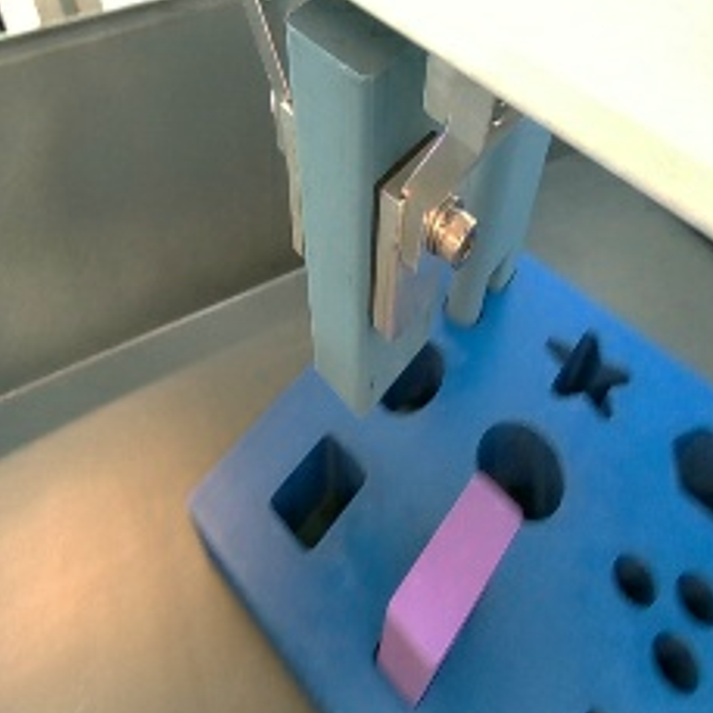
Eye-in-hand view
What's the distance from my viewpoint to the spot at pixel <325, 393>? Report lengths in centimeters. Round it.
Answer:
26cm.
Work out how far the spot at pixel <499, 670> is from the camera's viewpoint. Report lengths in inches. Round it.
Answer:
8in.
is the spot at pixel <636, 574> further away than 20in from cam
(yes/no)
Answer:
No.
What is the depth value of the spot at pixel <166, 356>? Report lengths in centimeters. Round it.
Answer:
33cm.
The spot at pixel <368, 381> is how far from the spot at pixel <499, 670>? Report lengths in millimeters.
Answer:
111mm.
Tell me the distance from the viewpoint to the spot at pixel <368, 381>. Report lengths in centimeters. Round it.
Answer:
16cm.
